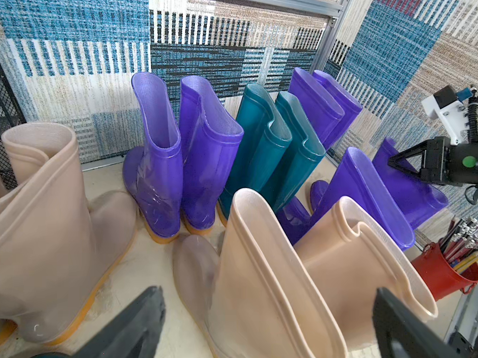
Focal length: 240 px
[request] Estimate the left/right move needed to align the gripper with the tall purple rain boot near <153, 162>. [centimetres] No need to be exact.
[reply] About 15 centimetres left.
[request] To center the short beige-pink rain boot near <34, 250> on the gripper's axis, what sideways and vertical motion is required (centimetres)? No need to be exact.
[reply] The in-plane displacement from the gripper axis to the short beige-pink rain boot near <34, 250> amounts to 22 centimetres left and 8 centimetres down.
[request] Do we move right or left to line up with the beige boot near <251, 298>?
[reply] Easy: left.
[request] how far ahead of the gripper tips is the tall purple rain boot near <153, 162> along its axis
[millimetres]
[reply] The tall purple rain boot near <153, 162> is 208 millimetres ahead.
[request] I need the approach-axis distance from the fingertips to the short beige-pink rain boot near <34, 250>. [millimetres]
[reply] The short beige-pink rain boot near <34, 250>: 103 millimetres.
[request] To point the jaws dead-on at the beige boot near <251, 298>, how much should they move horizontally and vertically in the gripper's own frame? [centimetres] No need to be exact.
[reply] To center the beige boot near <251, 298> on the tool axis, the gripper moves 2 centimetres left and 13 centimetres down.
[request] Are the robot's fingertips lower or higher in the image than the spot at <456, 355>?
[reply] In the image, the robot's fingertips appear higher than the spot at <456, 355>.
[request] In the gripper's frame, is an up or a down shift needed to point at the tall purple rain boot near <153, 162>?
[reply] For pointing at the tall purple rain boot near <153, 162>, the required vertical shift in the tool frame is down.
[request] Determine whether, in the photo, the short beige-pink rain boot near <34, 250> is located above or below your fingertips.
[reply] In the photo, the short beige-pink rain boot near <34, 250> is above the fingertips.
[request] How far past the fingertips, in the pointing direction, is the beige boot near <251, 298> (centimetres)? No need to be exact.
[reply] Around 9 centimetres forward.
